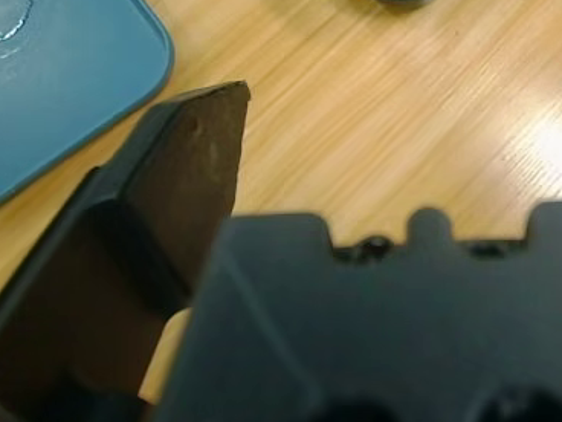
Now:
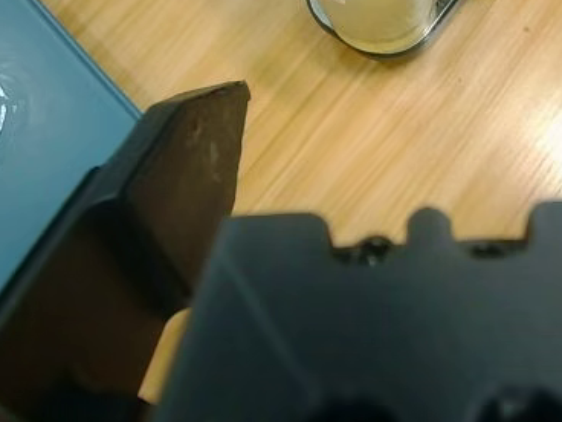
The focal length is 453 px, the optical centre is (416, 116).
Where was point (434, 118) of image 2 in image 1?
[429, 64]
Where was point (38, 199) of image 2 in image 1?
[54, 88]
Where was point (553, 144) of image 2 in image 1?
[533, 101]
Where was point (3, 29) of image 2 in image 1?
out of view
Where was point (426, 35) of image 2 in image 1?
out of view
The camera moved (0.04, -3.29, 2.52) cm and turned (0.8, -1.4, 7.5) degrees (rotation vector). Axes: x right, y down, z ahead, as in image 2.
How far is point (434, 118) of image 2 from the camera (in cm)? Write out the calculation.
Same point in image 1: (429, 64)
Lens distortion: small
With the camera's turn undone = (429, 64) rotated by (-0.8, 1.4, -7.5) degrees = (434, 68)
Disparity in y = 68 - 118 = -50 px
Pixels from centre = 68 - 116 = -48 px
Depth = (focal length * move down - pixels from centre * move ahead) / disparity = (453 * (-3.29) - (-48) * 2.52) / (-50) = (-1490.37 - (-120.96)) / (-50) = -1369.41 / (-50) = 27.4 cm
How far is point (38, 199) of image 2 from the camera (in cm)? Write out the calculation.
Same point in image 1: (54, 88)
Lens distortion: small
With the camera's turn undone = (54, 88) rotated by (-0.8, 1.4, -7.5) degrees = (72, 141)
Disparity in y = 141 - 199 = -58 px
Pixels from centre = 141 - 116 = 25 px
Depth = (focal length * move down - pixels from centre * move ahead) / disparity = (453 * (-3.29) - 25 * 2.52) / (-58) = (-1490.37 - 63) / (-58) = -1553.37 / (-58) = 26.8 cm
